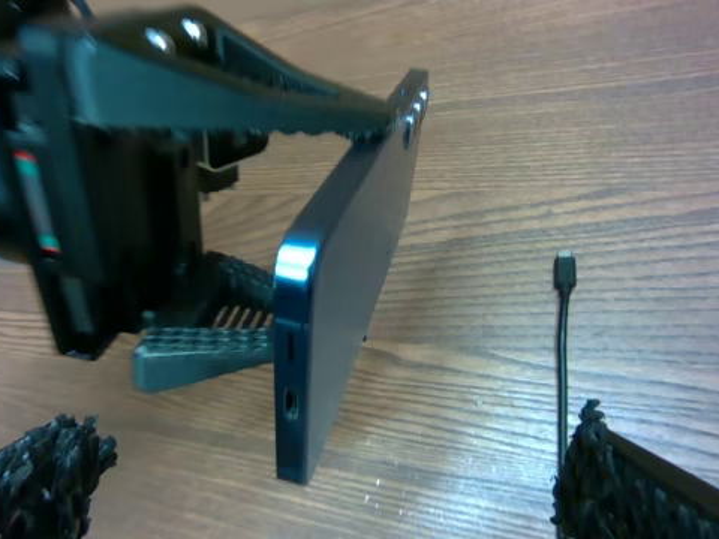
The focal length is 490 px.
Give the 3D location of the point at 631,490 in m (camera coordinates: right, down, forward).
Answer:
(0.042, 0.035, 0.078)

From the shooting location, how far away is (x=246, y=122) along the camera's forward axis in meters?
0.121

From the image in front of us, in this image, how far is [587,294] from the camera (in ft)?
0.983

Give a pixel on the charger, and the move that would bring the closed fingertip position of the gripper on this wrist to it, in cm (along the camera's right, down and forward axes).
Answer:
(563, 352), offset (12.2, 1.3, 19.0)

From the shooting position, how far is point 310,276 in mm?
88

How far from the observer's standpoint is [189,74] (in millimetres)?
113

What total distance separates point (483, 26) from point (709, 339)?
12.47 inches

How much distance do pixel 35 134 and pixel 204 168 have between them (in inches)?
3.84

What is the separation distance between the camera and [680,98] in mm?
349

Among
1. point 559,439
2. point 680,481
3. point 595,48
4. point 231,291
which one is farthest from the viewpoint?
point 595,48

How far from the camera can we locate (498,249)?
330 mm

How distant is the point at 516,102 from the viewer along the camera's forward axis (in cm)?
38.8

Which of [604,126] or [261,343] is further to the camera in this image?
[604,126]

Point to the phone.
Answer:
(346, 285)

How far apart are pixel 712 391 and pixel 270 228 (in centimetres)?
30.3

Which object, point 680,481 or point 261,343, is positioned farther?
point 261,343

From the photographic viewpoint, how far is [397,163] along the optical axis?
0.166 metres

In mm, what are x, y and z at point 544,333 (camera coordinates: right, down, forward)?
(110, 38, 295)

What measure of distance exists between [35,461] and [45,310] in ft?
0.302
